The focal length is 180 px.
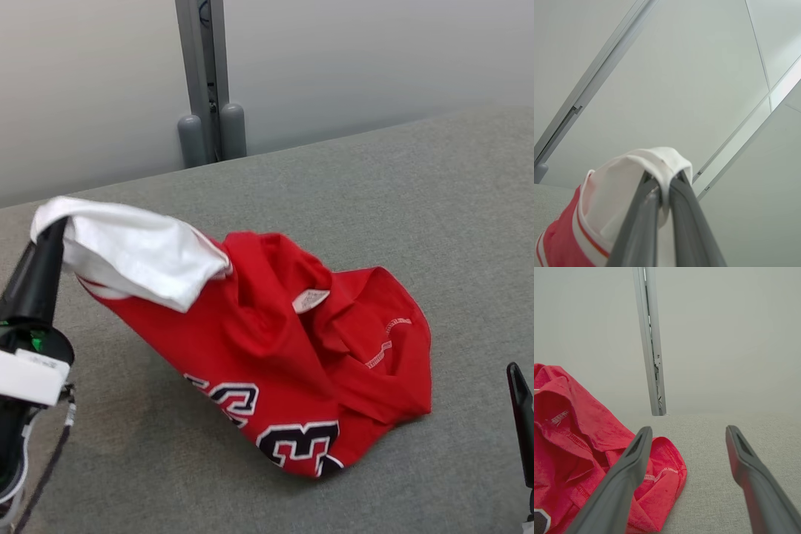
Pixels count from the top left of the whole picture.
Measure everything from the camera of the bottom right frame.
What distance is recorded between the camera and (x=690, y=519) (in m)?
0.214

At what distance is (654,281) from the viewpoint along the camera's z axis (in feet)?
2.246

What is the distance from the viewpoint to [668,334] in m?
0.739

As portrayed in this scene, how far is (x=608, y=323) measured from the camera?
2.407 ft

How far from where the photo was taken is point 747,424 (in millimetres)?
437

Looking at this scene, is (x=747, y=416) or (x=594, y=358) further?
(x=594, y=358)

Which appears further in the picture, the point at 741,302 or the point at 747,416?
the point at 741,302

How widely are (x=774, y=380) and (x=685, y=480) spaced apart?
2.283ft

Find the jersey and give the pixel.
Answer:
(542, 445)

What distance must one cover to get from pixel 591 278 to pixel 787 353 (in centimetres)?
79.7

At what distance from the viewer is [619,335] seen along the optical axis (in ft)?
2.444

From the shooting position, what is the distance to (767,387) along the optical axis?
0.772 m

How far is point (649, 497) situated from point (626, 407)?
647mm

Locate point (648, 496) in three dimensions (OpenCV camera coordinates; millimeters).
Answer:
(-23, 116, 216)

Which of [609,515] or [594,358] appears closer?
[609,515]

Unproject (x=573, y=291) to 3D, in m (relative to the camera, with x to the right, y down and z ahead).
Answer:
(-0.334, -0.388, 0.707)

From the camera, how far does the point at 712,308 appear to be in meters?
0.696

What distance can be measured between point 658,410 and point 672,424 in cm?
38.7
